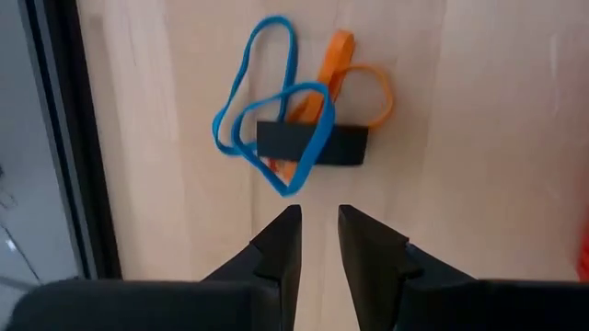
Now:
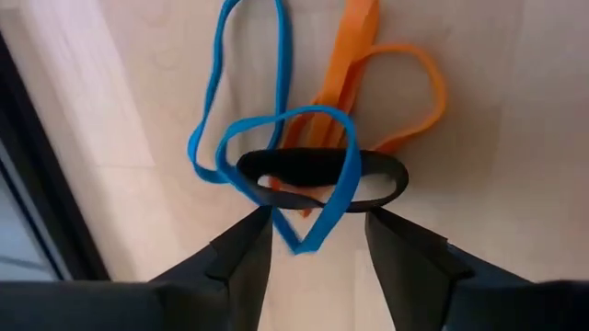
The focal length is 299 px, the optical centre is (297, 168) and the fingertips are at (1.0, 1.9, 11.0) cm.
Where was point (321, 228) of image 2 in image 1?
[299, 176]
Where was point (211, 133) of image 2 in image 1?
[230, 116]
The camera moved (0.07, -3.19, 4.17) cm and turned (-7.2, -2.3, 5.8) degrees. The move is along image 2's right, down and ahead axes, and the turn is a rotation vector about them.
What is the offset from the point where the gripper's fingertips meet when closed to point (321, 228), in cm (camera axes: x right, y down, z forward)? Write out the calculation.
In image 1: (299, 176)
Lens distortion: small
With the camera's turn undone = (299, 176) rotated by (7.2, 2.3, -5.8) degrees = (310, 138)
Shift in y = 138 - 228 = -90 px
Pixels from centre = 138 - 168 = -30 px
Depth = (focal length * move down - pixels from centre * move ahead) / shift = (299 * (-3.19) - (-30) * 4.17) / (-90) = (-953.81 - (-125.1)) / (-90) = -828.71 / (-90) = 9.2 cm
Right of the camera = (x - centre x) * depth / focal length = (321 - 297) * 9.2 / 299 = 0.7 cm
Down from the camera = (y - centre y) * depth / focal length = (228 - 168) * 9.2 / 299 = 1.8 cm
From the fingertips = (right, down, depth) - fingertips = (0.7, 1.8, 9.2) - (1.0, 1.9, 11.0) = (-0.3, -0.1, -1.8) cm
Between the fingers? yes
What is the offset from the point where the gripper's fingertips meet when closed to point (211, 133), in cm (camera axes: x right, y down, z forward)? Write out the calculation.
In image 1: (230, 116)
Lens distortion: small
With the camera's turn undone = (230, 116) rotated by (7.2, 2.3, -5.8) degrees = (234, 84)
Shift in y = 84 - 133 = -49 px
Pixels from centre = 84 - 168 = -84 px
Depth = (focal length * move down - pixels from centre * move ahead) / shift = (299 * (-3.19) - (-84) * 4.17) / (-49) = (-953.81 - (-350.28)) / (-49) = -603.53 / (-49) = 12.3 cm
Right of the camera = (x - centre x) * depth / focal length = (211 - 297) * 12.3 / 299 = -3.5 cm
Down from the camera = (y - centre y) * depth / focal length = (133 - 168) * 12.3 / 299 = -1.4 cm
From the fingertips = (right, down, depth) - fingertips = (-3.5, -1.4, 12.3) - (1.0, 1.9, 11.0) = (-4.5, -3.3, 1.3) cm
Between the fingers? no
